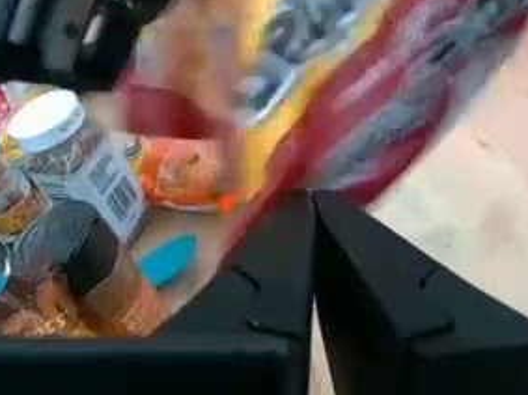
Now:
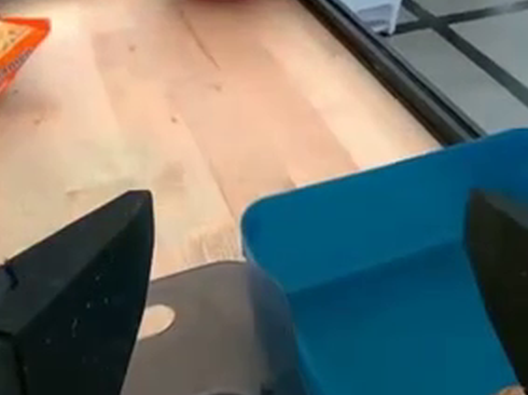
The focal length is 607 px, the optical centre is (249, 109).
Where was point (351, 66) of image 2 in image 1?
out of view
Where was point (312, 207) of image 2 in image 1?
out of view
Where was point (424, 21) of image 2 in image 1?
out of view
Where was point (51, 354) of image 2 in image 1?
on the gripper
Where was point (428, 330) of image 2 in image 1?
out of view
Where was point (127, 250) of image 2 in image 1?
on the gripper
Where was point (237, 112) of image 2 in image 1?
out of view
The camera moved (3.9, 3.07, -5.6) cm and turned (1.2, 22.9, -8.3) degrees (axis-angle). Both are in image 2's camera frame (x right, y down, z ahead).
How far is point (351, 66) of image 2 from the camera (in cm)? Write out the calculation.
In image 1: out of view, so can't triangulate
Depth by eye ≈ 50.7 cm
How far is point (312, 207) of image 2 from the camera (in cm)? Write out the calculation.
In image 1: out of view, so can't triangulate
Depth by eye ≈ 30.0 cm
